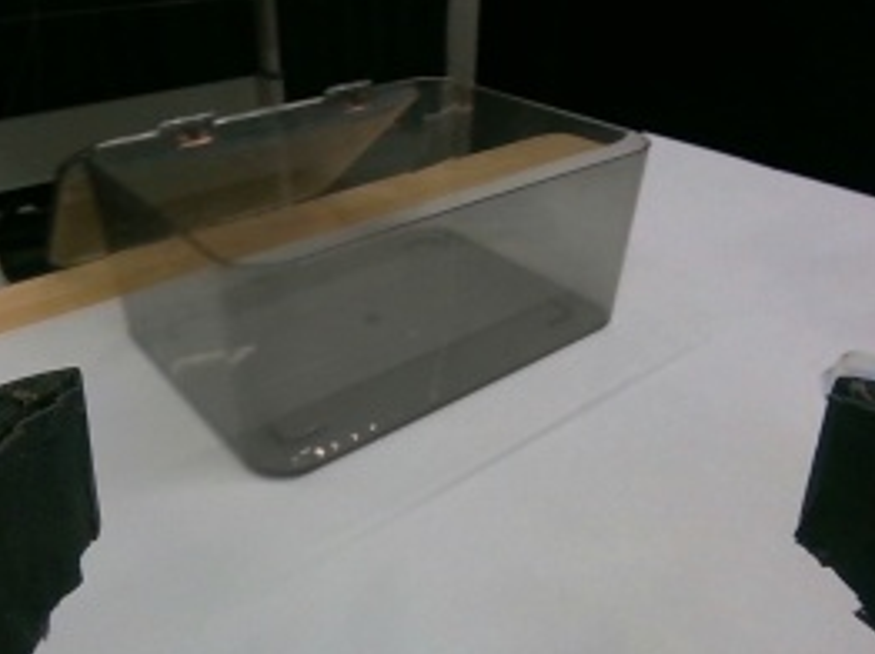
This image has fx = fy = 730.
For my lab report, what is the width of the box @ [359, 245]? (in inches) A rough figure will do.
Approximately 10 inches.

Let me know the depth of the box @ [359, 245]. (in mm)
Its depth is about 258 millimetres.

